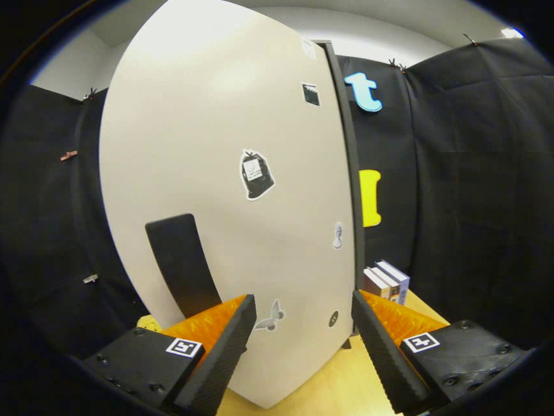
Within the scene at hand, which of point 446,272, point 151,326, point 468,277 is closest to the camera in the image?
point 151,326

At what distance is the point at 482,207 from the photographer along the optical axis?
1.906 ft

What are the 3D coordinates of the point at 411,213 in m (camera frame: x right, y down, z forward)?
(0.715, 0.033, 0.968)

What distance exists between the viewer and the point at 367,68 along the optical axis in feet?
2.72

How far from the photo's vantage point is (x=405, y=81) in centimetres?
85.0

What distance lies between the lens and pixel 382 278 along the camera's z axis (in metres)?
0.55

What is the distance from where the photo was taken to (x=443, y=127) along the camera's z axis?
2.371 feet

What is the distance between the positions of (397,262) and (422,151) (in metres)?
0.72

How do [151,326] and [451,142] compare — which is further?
[451,142]

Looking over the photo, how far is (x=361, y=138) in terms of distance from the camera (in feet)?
2.87

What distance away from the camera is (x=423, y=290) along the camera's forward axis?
0.94 m

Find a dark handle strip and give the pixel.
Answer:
[181,264]

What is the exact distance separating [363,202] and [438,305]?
849 millimetres

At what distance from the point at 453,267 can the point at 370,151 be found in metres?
0.81

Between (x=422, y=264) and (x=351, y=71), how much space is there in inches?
50.38

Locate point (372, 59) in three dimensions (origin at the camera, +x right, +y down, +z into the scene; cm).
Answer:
(51.8, -100.3, 83.2)

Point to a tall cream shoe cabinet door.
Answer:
(219, 179)

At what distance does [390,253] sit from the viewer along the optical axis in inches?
39.09

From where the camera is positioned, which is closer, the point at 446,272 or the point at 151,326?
the point at 151,326
